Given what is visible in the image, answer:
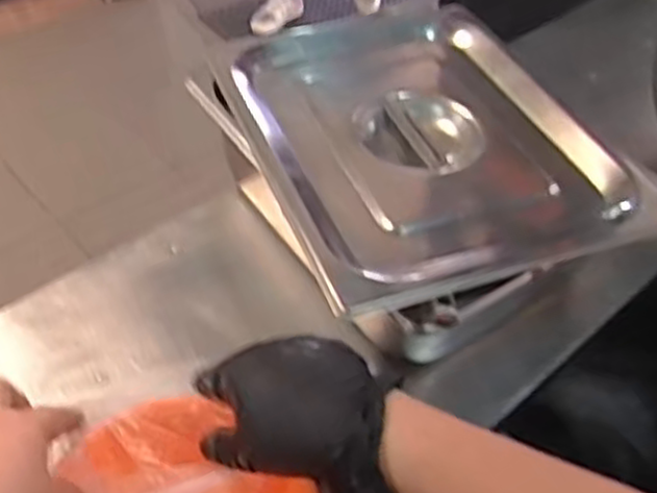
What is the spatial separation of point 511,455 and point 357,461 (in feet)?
0.252

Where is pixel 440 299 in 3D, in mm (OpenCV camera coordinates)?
(70, 33, 492)

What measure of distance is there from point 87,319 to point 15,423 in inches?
7.24

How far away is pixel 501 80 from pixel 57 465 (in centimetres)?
46.1

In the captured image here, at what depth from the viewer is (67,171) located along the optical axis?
2.596 m

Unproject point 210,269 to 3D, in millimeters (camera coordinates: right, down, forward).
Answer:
(-95, 18, 639)

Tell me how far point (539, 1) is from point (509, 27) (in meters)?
0.066

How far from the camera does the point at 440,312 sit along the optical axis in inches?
18.82

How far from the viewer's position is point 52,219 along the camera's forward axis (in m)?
2.271

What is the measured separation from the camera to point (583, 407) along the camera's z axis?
114.5cm

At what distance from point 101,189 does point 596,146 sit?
2.164 meters

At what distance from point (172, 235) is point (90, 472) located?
24.2 centimetres

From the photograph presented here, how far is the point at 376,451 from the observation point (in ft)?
1.253

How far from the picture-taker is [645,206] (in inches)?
22.93

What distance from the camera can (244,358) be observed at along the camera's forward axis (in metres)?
0.455

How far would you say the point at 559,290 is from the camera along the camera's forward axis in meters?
0.636

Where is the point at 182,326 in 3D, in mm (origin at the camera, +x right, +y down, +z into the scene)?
(-110, 60, 598)

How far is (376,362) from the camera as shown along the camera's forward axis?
607mm
